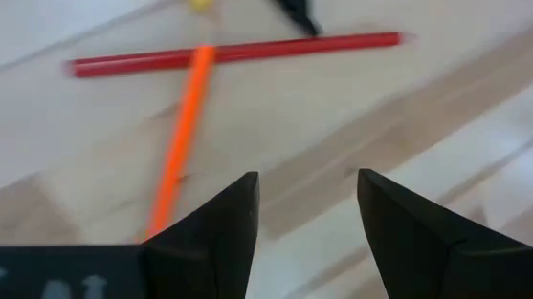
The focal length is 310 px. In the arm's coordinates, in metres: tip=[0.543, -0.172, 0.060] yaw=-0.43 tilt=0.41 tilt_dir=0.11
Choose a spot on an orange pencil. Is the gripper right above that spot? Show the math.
Orange pencil: pixel (179, 134)
Spot straight below the gripper: (261, 152)
Error right in the image ≈ -0.039 m
Error up in the image ≈ 0.012 m
Image right, in the arm's axes = (cos(yaw), sin(yaw)) = (cos(-0.43), sin(-0.43)) = (0.909, -0.417)
Image up, in the arm's axes = (-sin(yaw), cos(yaw)) = (0.417, 0.909)
Move = error right * image right + error up * image up = -0.039 * (0.909, -0.417) + 0.012 * (0.417, 0.909) = (-0.030, 0.027) m
Goal = tip + move = (0.543, -0.172) + (-0.030, 0.027) = (0.513, -0.145) m
Distance to move = sqrt((-0.030)^2 + 0.027^2) = 0.040 m
Lined up (within 0.02 m)? 0.040 >= 0.02, so no
